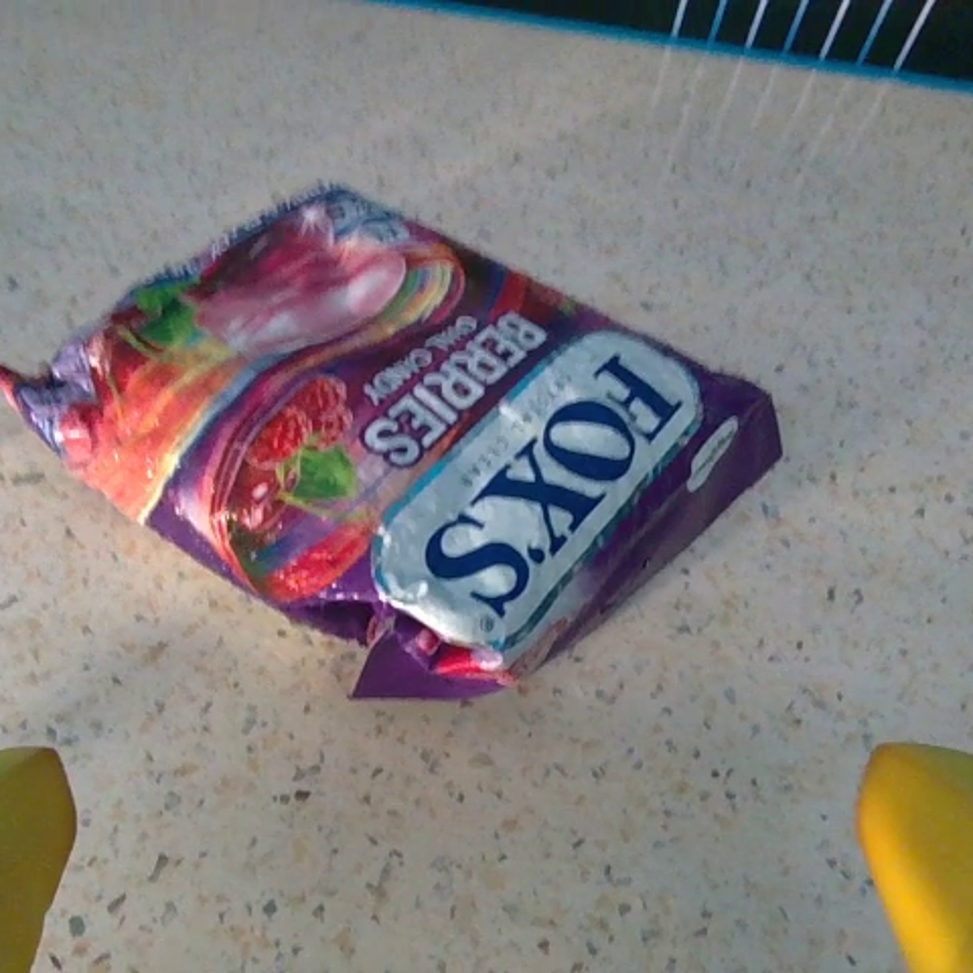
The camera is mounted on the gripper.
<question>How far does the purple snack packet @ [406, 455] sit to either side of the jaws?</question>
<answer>0.4 inches left.</answer>
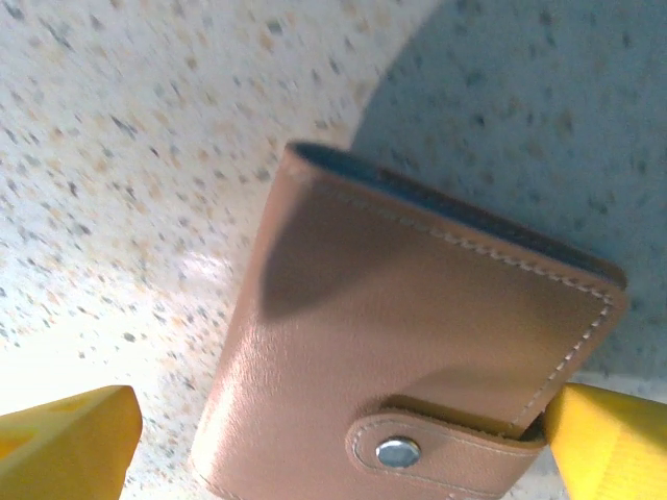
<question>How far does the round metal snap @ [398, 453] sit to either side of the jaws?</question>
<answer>0.5 inches right.</answer>
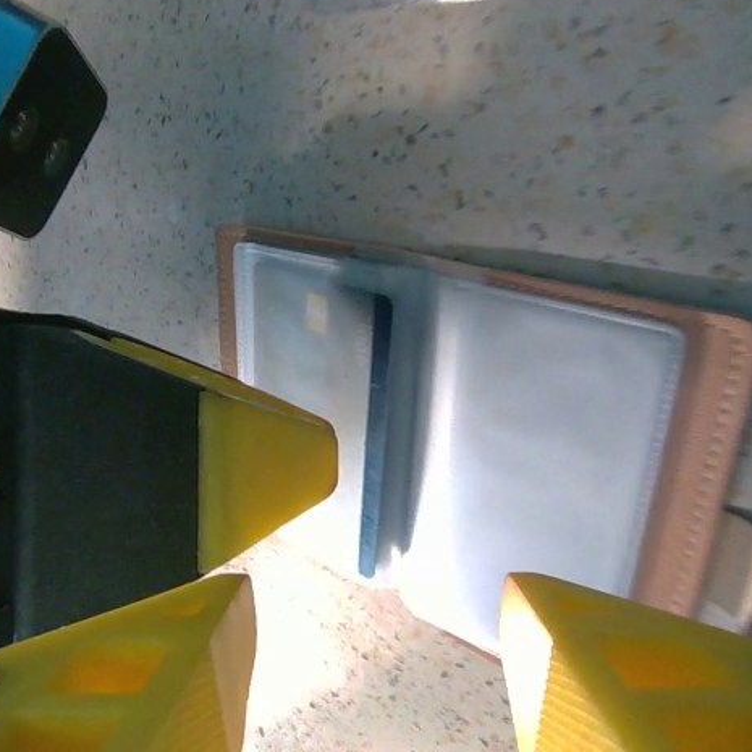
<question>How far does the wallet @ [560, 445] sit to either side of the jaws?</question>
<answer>1.6 inches right.</answer>
